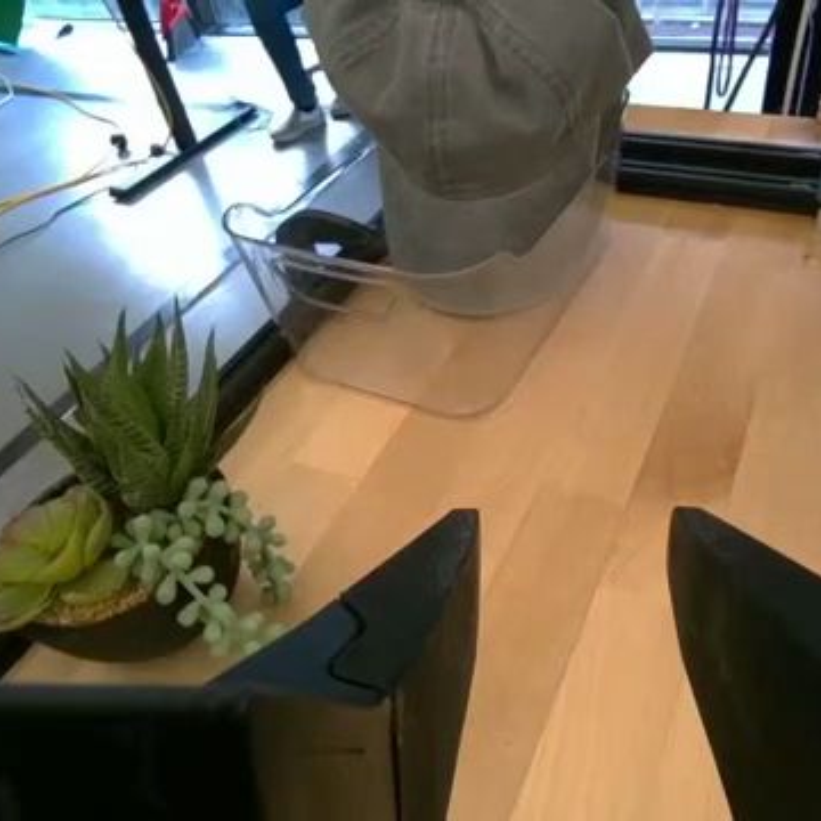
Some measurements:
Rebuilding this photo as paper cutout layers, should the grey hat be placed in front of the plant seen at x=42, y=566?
No
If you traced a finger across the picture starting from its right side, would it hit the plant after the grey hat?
Yes
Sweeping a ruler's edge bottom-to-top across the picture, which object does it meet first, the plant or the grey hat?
The plant
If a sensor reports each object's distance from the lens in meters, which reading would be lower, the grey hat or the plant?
The plant
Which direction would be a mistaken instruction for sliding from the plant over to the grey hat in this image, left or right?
Left
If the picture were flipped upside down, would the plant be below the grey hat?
No
